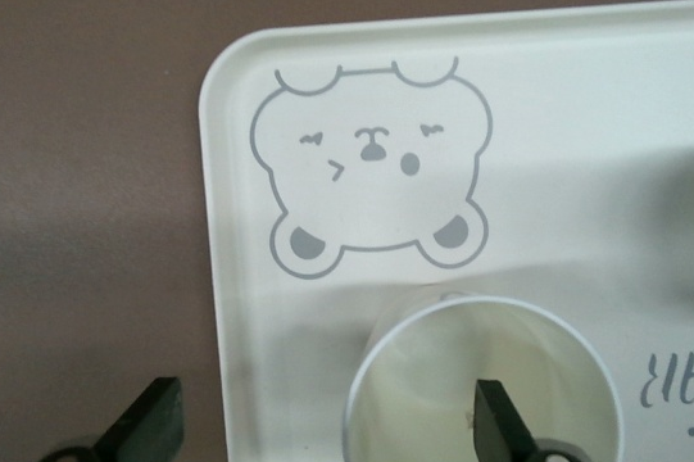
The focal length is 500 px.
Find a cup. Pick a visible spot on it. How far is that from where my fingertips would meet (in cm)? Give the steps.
Where the fingertips would meet: at (328, 406), depth ≈ 16.4 cm
Cup: at (411, 460), depth ≈ 19.0 cm
Ahead = object depth − fingertip depth = 19.0 − 16.4 = 2.6 cm
Right of the fingertips ≈ 3.0 cm
Down from the fingertips ≈ 3.1 cm
Total distance = √(ahead² + right² + down²) = √(2.6² + 3.0² + 3.1²) = 5.0 cm
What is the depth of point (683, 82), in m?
0.213
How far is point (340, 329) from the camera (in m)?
0.216
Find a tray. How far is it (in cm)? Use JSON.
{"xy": [562, 154], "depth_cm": 21.4}
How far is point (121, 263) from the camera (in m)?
0.218
